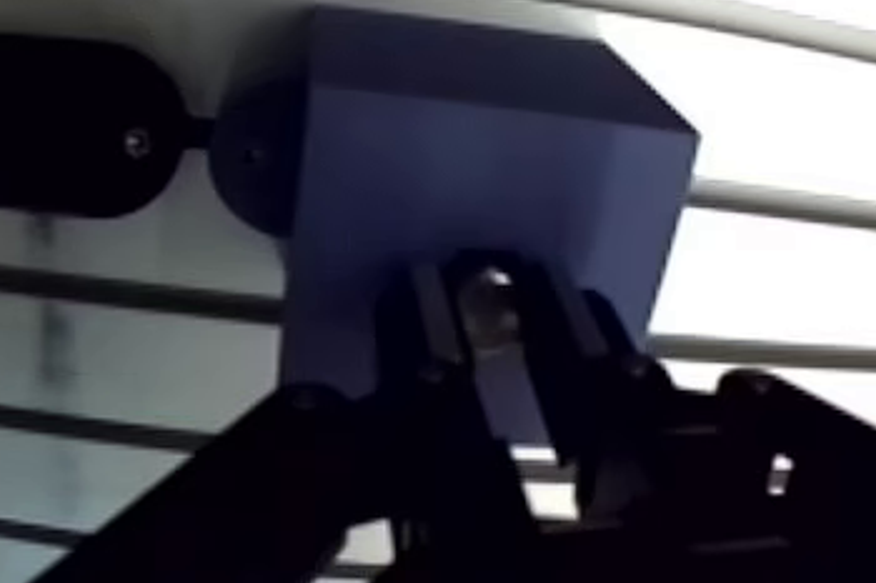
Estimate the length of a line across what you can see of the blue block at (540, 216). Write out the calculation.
Physical span ≈ 7.4 cm
Edges: (295, 198), (674, 227)
Apparent span = √((674 − 295)² + (227 − 198)²) = 380 px
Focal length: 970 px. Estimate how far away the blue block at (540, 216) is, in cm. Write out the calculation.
Depth = focal length × physical span / apparent span = 970 × 7.4 / 380 = 18.9 cm
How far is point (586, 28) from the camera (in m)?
0.23
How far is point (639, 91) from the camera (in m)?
0.19
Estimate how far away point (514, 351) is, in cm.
18.1
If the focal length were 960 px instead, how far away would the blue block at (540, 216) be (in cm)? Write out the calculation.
Depth = focal length × physical span / apparent span = 960 × 7.4 / 380 = 18.7 cm
